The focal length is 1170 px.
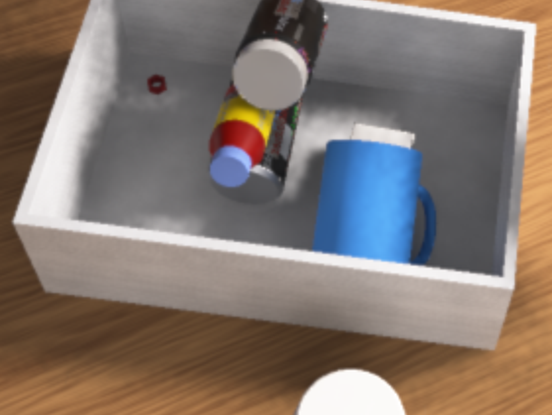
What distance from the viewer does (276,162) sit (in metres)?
1.014

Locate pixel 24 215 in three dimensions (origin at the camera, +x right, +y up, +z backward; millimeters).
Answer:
(-186, -5, -925)

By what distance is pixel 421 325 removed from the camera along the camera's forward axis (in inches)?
37.88

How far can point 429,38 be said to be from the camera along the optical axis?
1034 mm

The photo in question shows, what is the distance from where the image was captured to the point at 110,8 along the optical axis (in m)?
1.057

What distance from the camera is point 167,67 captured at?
1.134 metres

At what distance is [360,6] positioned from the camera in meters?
1.016

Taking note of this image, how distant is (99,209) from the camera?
1.061 meters

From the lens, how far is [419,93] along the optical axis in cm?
111.0

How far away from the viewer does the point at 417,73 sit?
108.4cm
